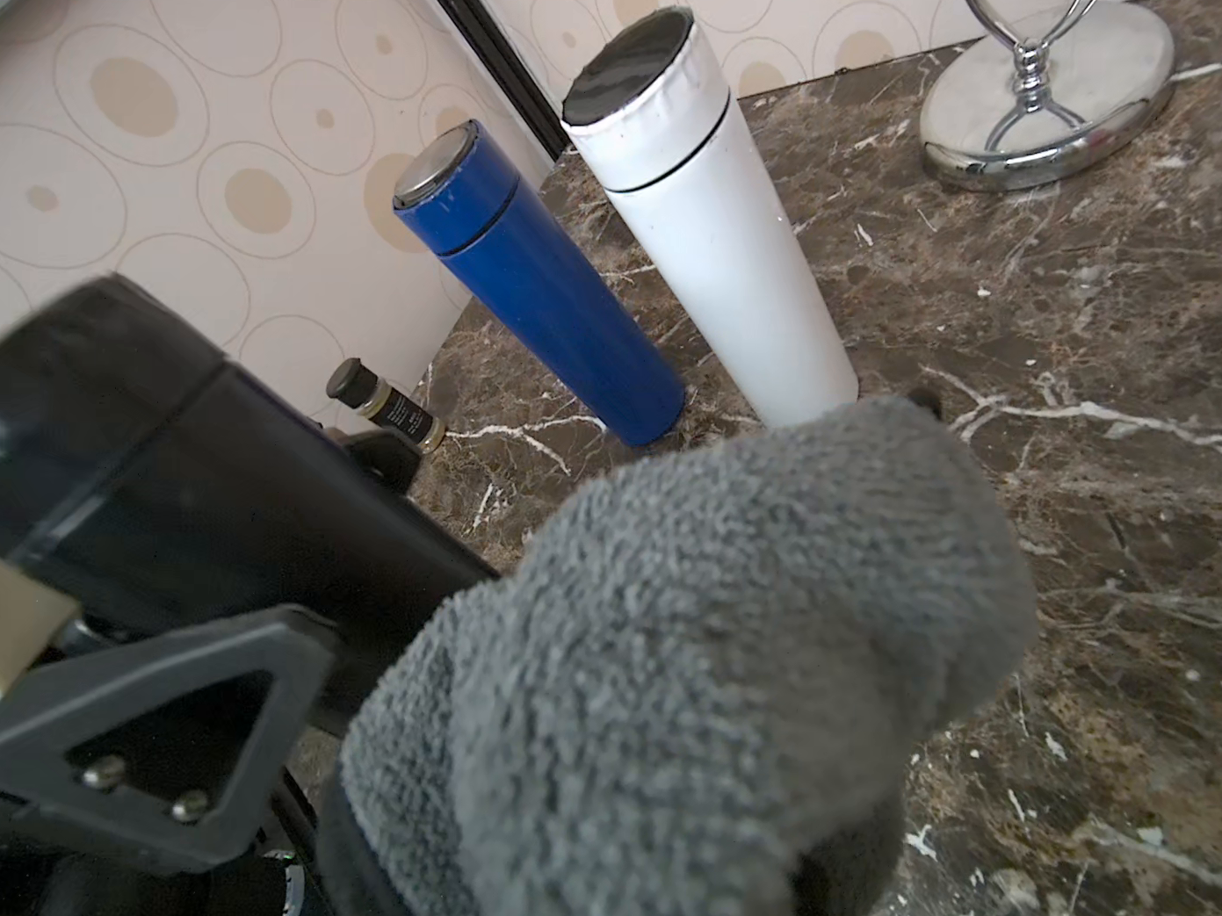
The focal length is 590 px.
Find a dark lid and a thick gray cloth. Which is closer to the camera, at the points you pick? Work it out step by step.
Dark lid: at (643, 50), depth ≈ 22.5 cm
Thick gray cloth: at (608, 796), depth ≈ 5.4 cm
Compare the depths: 5.4 < 22.5
Closer: thick gray cloth
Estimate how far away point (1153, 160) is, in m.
0.339
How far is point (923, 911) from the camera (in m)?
0.235
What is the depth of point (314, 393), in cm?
65.9
